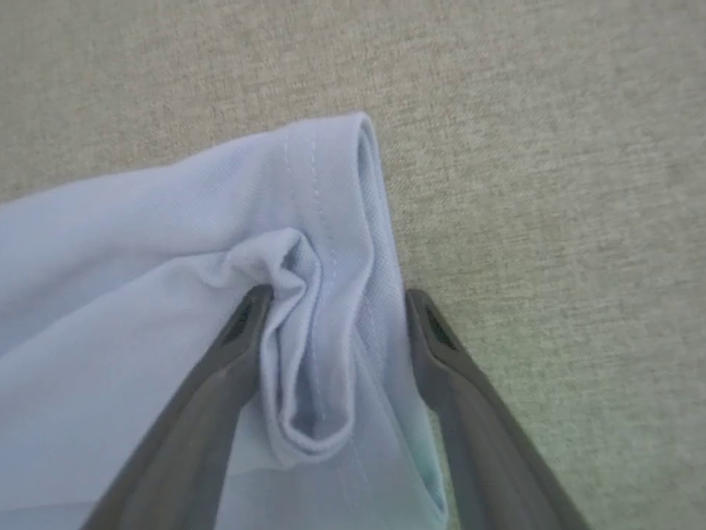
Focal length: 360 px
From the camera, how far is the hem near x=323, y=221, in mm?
91 mm
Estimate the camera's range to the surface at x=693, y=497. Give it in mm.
85 mm
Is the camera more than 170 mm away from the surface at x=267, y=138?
no
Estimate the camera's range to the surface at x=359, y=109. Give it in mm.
96 mm
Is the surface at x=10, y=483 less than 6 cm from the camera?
no
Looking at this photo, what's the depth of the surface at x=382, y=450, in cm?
9.4 cm
